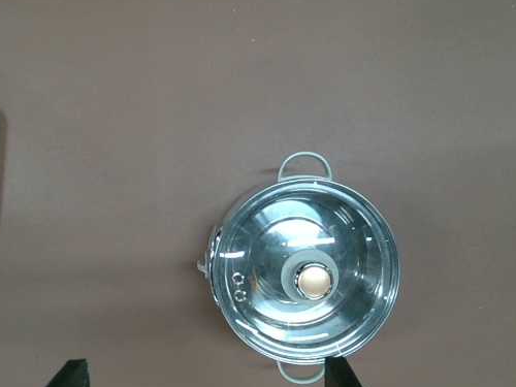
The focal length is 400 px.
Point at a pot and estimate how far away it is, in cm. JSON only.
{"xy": [298, 264], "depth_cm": 46.8}
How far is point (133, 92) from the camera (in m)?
0.629
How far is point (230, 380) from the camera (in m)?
0.647
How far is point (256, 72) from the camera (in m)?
0.627
